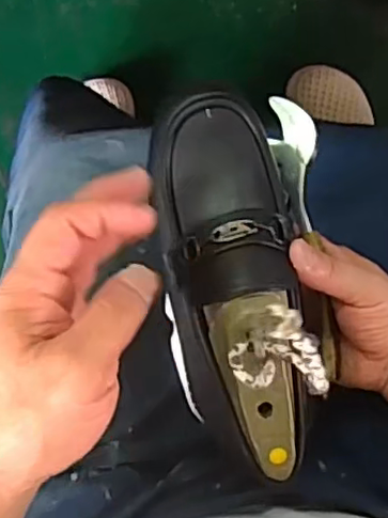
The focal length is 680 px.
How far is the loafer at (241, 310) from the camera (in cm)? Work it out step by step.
Endpoints: (229, 94), (266, 480)
Physical size ≈ 22.2 cm
Apparent size = √((266 - 229)² + (480 - 94)²) = 388 px
Depth = focal length · physical size / apparent size = 680 · 22.2 / 388 = 38.9 cm
